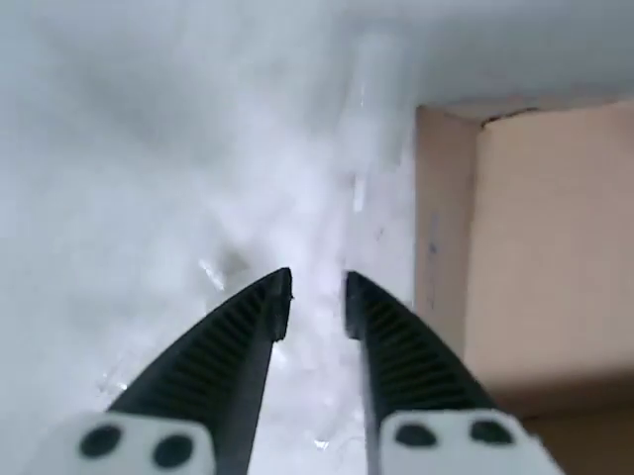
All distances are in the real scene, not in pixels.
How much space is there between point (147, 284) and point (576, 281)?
0.610ft

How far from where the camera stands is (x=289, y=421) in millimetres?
210

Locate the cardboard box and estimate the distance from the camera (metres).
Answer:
(540,248), 0.197 metres

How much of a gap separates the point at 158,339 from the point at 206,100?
97mm

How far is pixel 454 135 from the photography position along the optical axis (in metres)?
0.171

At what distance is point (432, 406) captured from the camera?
0.282ft

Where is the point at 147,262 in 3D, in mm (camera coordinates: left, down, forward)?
(68, 9, 170)

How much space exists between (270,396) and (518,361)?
4.68 inches

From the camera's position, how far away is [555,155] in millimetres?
183

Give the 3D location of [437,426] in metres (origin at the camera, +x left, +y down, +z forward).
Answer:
(-0.019, 0.032, 0.076)

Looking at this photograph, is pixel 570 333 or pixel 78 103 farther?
pixel 570 333

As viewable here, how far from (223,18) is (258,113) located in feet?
0.104

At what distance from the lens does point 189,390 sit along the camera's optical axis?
0.090 m

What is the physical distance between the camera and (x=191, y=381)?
92 millimetres

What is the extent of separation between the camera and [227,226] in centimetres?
16.9

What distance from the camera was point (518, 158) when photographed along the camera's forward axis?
182 mm
